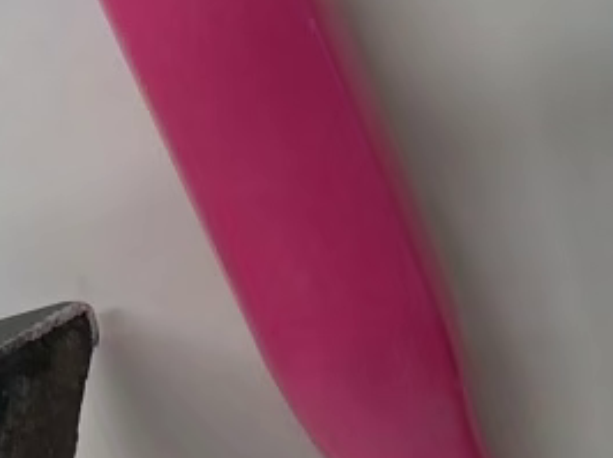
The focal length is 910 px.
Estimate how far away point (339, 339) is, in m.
0.09
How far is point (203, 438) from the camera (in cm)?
10.6
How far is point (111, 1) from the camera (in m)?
0.08
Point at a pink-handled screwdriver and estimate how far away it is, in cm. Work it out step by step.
Position in the image: (296, 208)
Opposite edges: (259, 345), (437, 274)
Size in pixels = √((437 − 259)² + (345 − 274)²) = 192 px
Real size ≈ 1.9 cm
Depth = focal length × real size / size in pixels = 910 × 1.9 / 192 = 9.0 cm
